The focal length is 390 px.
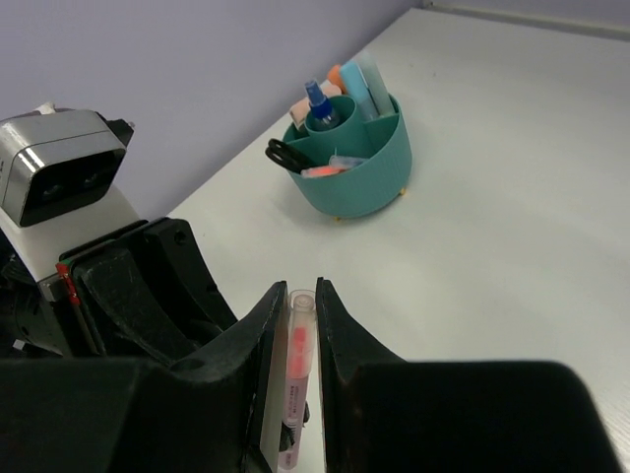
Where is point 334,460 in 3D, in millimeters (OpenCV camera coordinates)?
(3, 37, 64)

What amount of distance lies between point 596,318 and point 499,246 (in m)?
0.10

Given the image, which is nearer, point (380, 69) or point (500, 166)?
point (500, 166)

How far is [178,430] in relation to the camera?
42 millimetres

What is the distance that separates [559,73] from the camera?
493 millimetres

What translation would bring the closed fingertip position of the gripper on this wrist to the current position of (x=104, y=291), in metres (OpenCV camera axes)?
(-0.085, 0.003, 0.015)

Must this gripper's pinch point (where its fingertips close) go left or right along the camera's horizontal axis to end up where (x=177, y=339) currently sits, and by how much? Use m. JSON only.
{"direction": "left", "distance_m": 0.060}

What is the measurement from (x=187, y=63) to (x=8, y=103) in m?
0.23

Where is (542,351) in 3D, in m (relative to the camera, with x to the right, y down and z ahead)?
(0.191, 0.095, 0.326)

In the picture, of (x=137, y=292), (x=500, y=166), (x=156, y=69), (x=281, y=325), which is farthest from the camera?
(x=156, y=69)

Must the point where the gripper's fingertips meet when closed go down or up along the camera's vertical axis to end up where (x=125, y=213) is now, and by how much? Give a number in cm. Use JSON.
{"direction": "up", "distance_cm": 3.3}

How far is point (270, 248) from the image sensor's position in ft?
1.69

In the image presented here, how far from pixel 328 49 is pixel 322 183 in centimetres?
38.6

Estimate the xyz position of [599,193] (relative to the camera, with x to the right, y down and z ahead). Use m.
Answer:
(0.283, -0.046, 0.384)

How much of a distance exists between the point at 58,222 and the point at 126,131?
5.2 cm

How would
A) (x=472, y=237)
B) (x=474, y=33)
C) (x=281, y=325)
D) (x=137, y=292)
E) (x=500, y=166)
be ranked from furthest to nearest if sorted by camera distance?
(x=474, y=33), (x=500, y=166), (x=472, y=237), (x=137, y=292), (x=281, y=325)

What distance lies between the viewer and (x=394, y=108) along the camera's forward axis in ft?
1.46

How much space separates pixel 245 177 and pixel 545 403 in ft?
2.03

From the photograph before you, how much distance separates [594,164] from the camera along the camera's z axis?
40.4cm

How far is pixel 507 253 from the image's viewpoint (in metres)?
0.39

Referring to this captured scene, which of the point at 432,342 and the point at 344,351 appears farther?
the point at 432,342

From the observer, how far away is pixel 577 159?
41.5 cm

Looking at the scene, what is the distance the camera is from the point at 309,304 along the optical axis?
0.495 feet

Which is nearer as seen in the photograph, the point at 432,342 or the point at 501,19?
the point at 432,342

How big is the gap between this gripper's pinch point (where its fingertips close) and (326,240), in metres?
0.34

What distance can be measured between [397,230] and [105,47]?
44.8cm

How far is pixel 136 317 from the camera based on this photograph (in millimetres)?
171
